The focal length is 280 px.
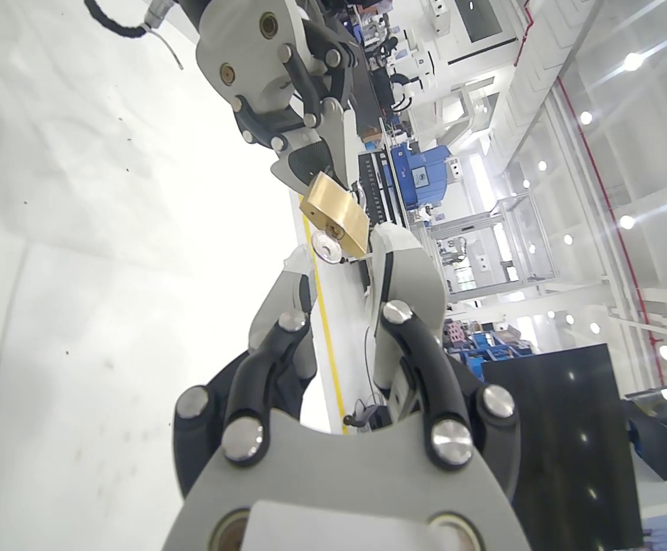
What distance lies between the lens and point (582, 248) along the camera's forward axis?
15.344 feet

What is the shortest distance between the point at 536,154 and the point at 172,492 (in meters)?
6.893

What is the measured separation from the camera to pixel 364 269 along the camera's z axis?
3.521 metres

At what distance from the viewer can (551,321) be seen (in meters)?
5.372

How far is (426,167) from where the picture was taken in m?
5.244

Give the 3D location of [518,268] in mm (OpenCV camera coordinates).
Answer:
(1879, -69, 2839)

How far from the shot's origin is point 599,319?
4.571 meters

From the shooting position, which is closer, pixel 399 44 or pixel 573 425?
pixel 573 425

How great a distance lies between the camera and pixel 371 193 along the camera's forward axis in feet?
9.014

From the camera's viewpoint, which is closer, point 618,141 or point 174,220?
point 174,220

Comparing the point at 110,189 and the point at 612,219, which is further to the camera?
the point at 612,219

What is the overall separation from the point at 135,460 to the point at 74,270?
167 millimetres

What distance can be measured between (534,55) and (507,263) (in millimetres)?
3836

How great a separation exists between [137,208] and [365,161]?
9.058ft

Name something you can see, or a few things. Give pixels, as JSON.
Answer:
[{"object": "round silver key", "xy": [328, 249]}]

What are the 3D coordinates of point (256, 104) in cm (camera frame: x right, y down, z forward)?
(-4.7, -10.3, 16.0)

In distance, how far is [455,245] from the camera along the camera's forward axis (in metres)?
2.990

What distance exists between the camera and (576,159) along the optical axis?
4.133 meters
